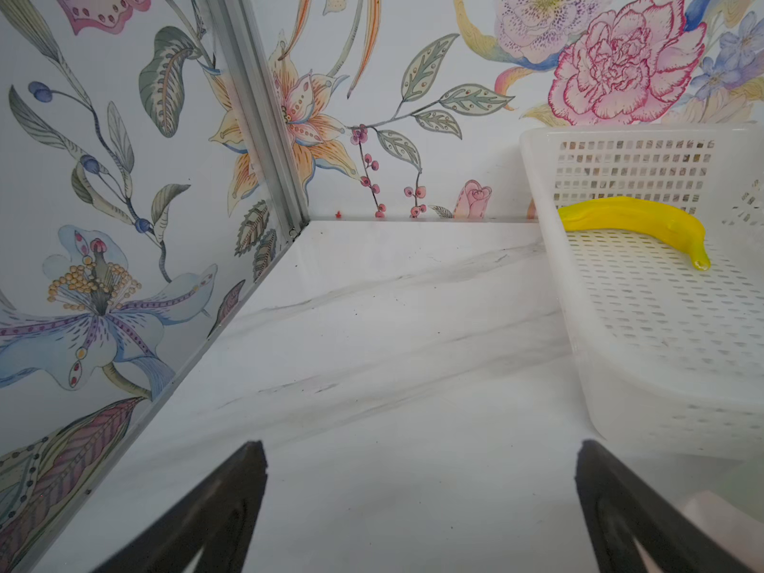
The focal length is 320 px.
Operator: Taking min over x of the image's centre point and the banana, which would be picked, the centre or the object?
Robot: the centre
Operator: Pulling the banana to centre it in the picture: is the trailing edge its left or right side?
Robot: right
